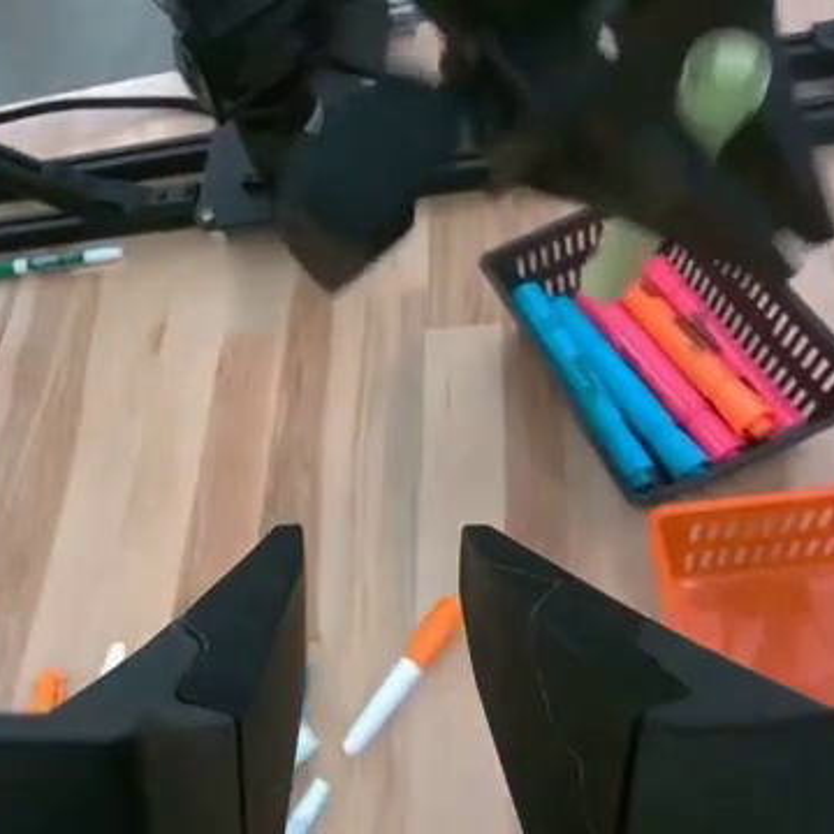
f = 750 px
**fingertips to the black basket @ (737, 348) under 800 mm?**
Yes.

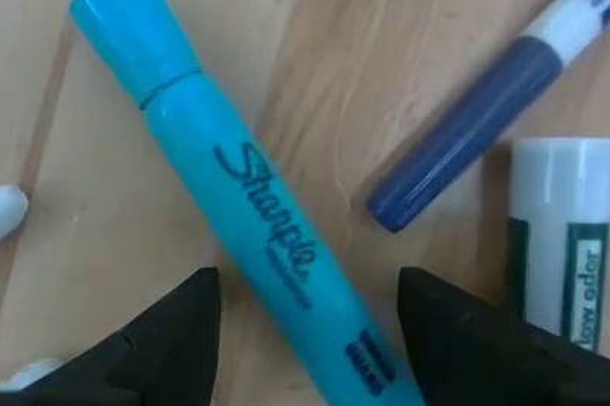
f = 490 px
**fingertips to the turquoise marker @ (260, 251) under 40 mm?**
Yes.

